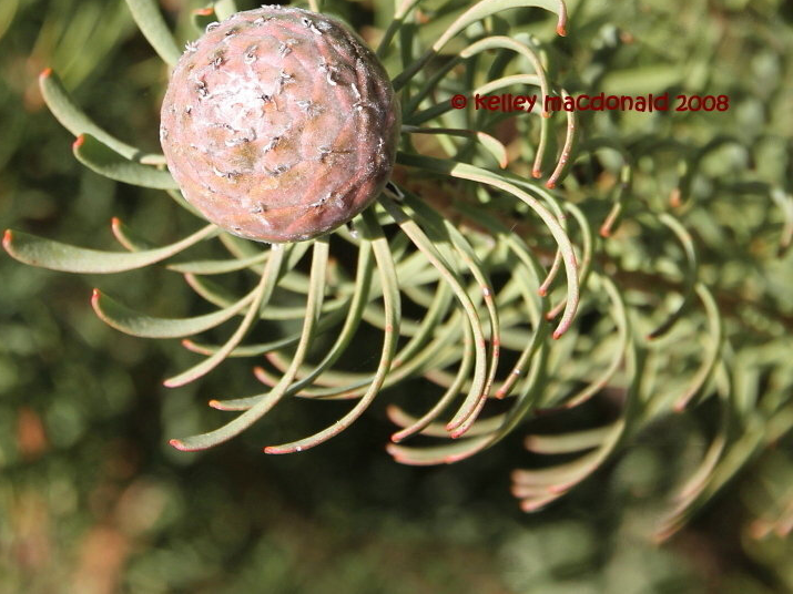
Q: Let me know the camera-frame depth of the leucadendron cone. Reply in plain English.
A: 17.6 cm from the camera.
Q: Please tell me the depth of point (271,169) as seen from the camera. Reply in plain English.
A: Looks like 17.7 cm.
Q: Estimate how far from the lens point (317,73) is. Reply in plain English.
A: Depth: 17.7 cm.
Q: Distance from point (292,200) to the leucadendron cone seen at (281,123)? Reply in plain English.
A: My estimate is 1.0 cm.
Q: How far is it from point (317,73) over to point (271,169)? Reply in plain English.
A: Roughly 1.3 cm in a straight line.
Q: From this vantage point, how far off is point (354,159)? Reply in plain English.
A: Close to 18.0 cm.
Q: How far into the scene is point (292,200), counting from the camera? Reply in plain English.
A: It's about 17.9 cm away.
